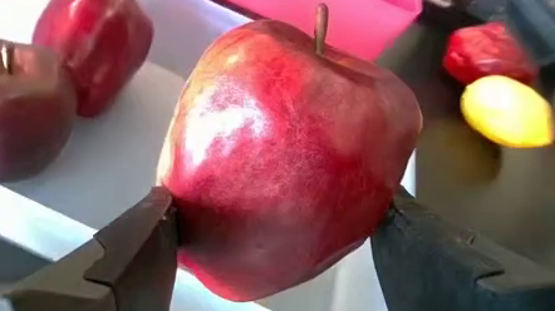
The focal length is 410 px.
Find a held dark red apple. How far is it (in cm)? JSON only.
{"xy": [289, 159], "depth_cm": 8.5}
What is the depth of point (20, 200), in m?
0.162
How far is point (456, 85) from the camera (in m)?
0.435
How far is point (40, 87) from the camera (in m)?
0.194
